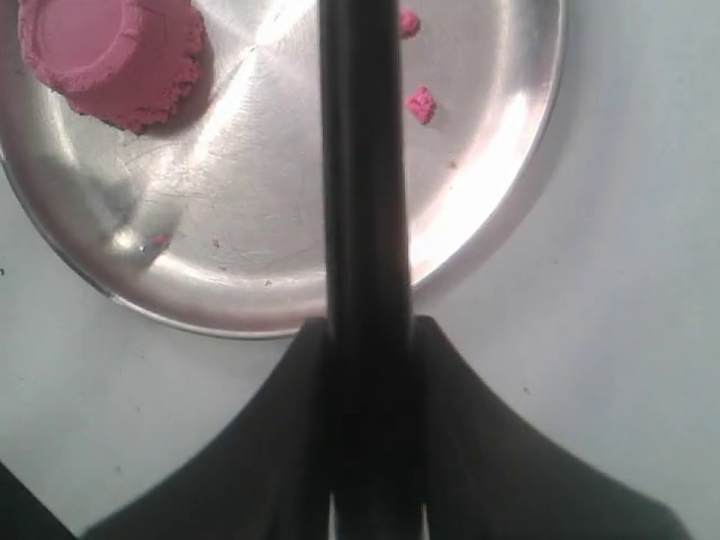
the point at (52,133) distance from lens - 27 centimeters.
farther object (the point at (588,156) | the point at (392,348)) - The point at (588,156).
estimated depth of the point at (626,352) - 22 centimeters.
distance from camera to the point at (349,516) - 10 centimeters.
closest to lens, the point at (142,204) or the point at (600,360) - The point at (600,360).
